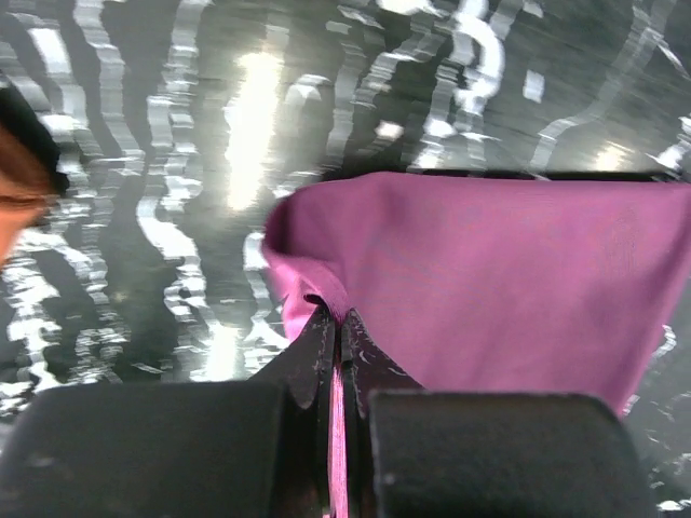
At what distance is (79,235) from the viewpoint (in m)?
0.22

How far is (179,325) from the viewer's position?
0.785ft

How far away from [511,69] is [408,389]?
5.58 inches

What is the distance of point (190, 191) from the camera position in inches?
7.86

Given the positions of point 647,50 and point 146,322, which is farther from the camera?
point 146,322

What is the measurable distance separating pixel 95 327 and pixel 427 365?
0.633ft

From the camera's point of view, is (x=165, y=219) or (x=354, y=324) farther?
(x=165, y=219)

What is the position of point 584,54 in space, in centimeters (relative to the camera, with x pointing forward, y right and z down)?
(16.0, 9.1, -8.0)

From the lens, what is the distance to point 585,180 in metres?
0.18

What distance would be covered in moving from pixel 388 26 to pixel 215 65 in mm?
72

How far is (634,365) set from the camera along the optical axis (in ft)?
0.72

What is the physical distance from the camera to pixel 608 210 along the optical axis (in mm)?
185

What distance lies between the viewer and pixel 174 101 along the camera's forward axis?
0.18 metres

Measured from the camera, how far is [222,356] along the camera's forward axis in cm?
24.8

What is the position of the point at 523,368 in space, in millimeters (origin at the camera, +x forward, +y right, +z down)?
(228, 96, 58)

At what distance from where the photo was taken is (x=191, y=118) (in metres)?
0.18

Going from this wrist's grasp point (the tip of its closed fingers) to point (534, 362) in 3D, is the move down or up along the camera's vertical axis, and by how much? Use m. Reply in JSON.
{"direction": "down", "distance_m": 0.034}

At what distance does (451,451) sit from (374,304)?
17.5 centimetres

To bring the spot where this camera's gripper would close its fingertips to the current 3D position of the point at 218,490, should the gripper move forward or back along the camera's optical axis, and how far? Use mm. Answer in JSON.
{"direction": "back", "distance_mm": 116}

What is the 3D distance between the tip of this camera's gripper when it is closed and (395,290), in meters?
0.06

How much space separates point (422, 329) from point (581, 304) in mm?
80

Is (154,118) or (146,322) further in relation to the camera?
(146,322)

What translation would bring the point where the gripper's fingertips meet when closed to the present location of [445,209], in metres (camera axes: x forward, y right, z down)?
(0.041, 0.046, -0.043)

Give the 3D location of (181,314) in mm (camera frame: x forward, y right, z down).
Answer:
(235, -93, 29)

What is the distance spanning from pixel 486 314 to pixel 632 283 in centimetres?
6.9

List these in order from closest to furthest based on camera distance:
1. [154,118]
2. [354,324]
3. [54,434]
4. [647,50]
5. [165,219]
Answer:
[54,434], [354,324], [647,50], [154,118], [165,219]

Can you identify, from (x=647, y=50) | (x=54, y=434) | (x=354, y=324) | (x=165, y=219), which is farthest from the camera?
(x=165, y=219)
